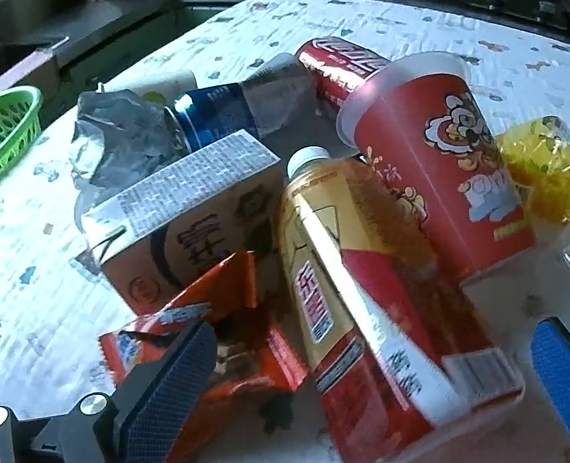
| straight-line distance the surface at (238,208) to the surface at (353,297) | 0.088 m |
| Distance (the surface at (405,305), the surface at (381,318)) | 0.010 m |
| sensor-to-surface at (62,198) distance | 0.309 m |
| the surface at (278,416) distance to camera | 0.179 m |
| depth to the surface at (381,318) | 0.129 m |
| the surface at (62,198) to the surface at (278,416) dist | 0.259 m |
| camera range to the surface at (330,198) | 0.180 m |
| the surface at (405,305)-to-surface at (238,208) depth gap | 0.074 m |
